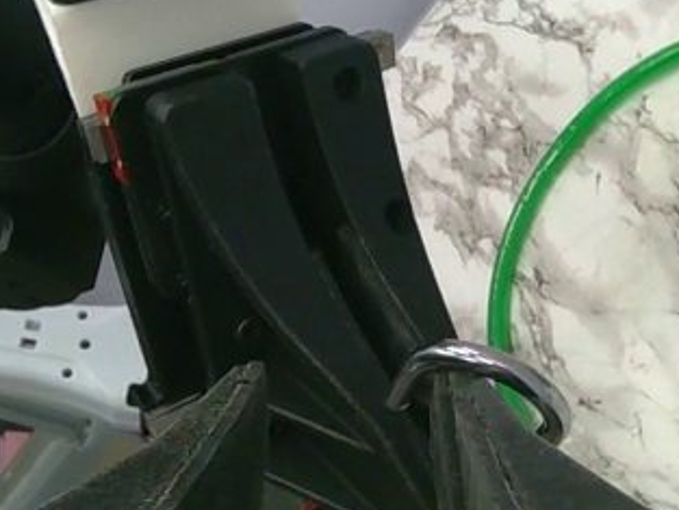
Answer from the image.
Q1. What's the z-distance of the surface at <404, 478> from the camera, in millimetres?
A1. Approx. 176 mm.

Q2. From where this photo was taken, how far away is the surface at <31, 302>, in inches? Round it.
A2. Approx. 13 in.

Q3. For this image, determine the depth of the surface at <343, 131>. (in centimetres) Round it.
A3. Approx. 19 cm.

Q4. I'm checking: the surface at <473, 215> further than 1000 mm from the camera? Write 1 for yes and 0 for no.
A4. 0

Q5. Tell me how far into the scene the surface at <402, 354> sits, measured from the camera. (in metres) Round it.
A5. Approx. 0.19 m.

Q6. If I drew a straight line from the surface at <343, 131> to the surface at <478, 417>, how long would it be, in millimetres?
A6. Approx. 94 mm.

